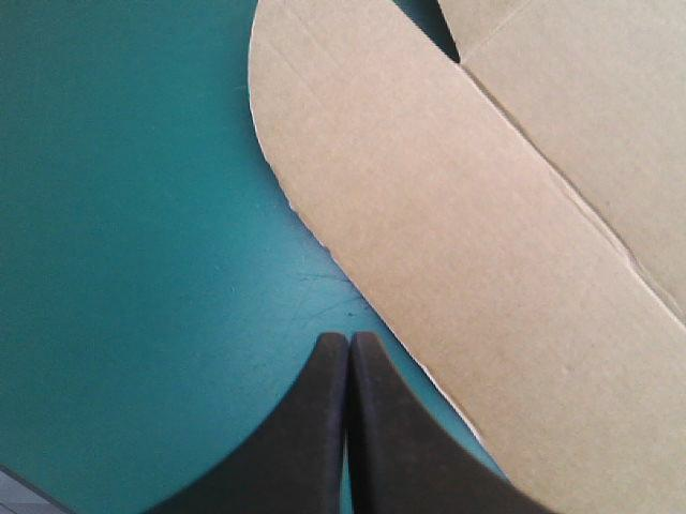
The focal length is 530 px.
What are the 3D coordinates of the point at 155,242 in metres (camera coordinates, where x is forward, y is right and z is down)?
(0.265, -0.093, 0.005)

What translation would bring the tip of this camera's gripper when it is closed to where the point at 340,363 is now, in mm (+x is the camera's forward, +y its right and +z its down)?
(-21, -2, -7)

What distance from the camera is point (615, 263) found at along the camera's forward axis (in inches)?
9.43

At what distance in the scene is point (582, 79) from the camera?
250mm

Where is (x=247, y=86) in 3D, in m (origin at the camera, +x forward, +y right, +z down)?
(0.269, -0.048, -0.074)

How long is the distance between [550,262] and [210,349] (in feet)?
0.539

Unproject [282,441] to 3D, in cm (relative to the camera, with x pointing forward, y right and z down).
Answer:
(7.6, -0.8, 3.0)

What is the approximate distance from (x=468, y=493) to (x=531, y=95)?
22.1 cm

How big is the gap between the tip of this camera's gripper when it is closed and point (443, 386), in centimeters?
13.5

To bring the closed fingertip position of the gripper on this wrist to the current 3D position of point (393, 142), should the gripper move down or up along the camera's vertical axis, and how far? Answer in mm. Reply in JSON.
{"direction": "up", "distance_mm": 74}

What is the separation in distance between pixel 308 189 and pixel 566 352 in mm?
140

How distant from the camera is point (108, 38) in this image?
0.916 feet

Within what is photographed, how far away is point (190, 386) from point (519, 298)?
160mm

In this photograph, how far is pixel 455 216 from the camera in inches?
9.67

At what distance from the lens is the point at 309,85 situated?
0.256 metres

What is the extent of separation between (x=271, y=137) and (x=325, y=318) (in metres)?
0.092

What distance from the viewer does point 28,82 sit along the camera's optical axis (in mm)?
279

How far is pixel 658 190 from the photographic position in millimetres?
241

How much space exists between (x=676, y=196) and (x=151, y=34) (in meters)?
0.266

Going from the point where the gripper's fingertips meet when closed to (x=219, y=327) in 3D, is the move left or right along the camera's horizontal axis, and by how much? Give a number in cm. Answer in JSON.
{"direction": "left", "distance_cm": 6.1}

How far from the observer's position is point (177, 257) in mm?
263

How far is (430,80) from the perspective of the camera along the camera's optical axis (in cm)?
25.0
